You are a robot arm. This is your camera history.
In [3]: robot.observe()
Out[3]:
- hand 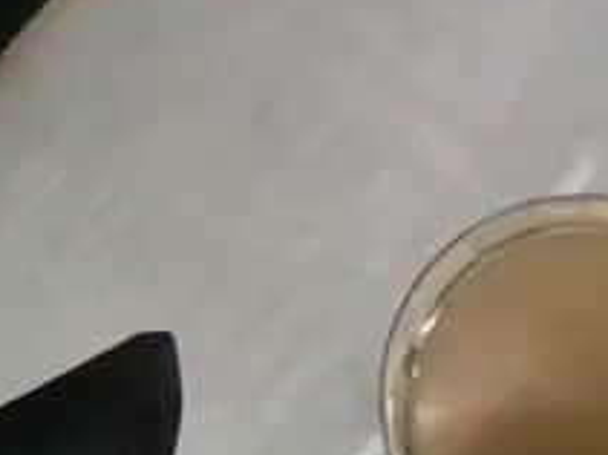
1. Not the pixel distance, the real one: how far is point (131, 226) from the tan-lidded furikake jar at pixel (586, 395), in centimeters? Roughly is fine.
About 17cm
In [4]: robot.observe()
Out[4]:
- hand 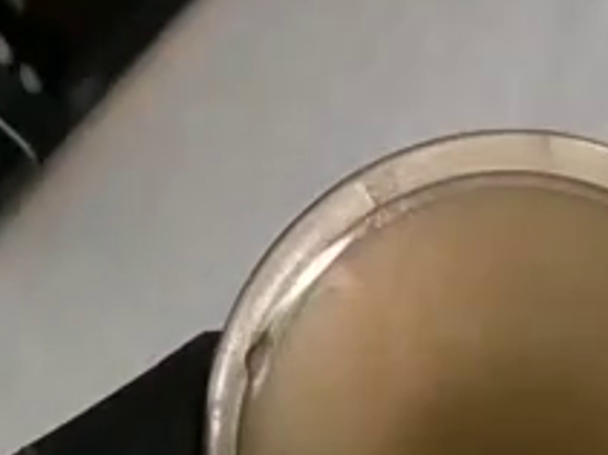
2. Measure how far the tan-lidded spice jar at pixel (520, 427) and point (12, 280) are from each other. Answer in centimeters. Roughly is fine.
About 27cm
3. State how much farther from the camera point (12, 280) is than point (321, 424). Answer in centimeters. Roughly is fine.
About 25cm
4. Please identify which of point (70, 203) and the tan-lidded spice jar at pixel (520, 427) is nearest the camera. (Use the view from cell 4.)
The tan-lidded spice jar at pixel (520, 427)
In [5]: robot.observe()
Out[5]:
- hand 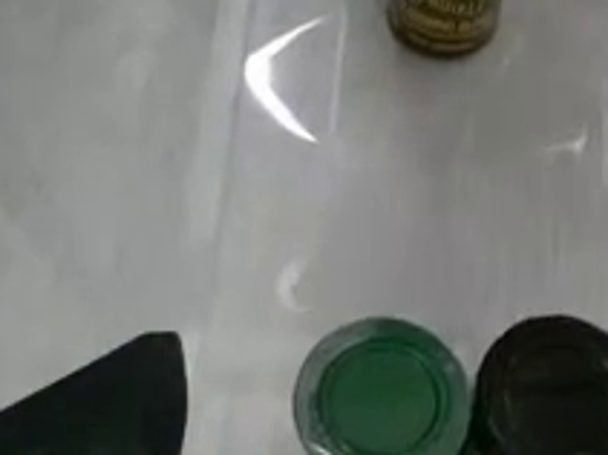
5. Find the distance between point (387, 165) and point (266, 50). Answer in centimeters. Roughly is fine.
About 8cm
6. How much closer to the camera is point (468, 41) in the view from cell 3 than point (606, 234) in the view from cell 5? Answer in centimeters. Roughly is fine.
10cm
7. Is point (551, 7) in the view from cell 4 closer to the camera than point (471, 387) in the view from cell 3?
No
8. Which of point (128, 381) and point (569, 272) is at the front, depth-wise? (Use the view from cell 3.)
Point (128, 381)
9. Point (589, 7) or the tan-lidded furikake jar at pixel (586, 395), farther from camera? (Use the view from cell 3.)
Point (589, 7)
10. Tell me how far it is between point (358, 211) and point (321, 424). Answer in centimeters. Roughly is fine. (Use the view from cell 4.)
About 2cm
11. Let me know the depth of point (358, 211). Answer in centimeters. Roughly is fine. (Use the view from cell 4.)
About 9cm
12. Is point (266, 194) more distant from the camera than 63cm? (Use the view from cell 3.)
No
